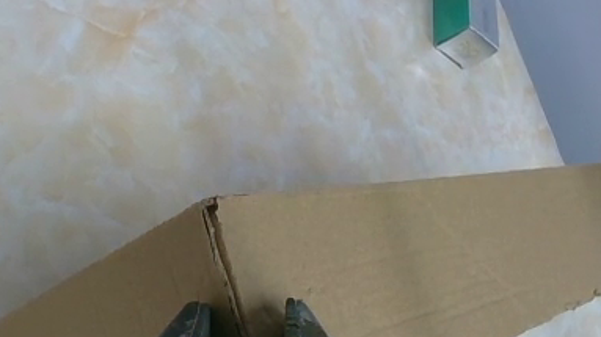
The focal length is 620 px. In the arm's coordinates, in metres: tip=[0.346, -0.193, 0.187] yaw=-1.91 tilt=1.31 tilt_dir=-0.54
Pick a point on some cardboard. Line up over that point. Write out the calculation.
Cardboard: pixel (419, 273)
Where the gripper would land: (245, 318)
Gap right in the image ≈ 0.063 m
Gap up in the image ≈ 0.023 m
Image right, in the arm's axes = (cos(yaw), sin(yaw)) = (cos(-1.91), sin(-1.91)) = (-0.333, -0.943)
Image up, in the arm's axes = (-sin(yaw), cos(yaw)) = (0.943, -0.333)
Move = gap right × image right + gap up × image up = 0.063 × (-0.333, -0.943) + 0.023 × (0.943, -0.333) = (0.001, -0.067) m
Target = tip + move = (0.346, -0.193) + (0.001, -0.067) = (0.347, -0.260) m
Distance to move = √(0.001² + (-0.067)²) = 0.067 m
Lined up before moving (within 0.02 m)? 0.067 ≥ 0.02, so no
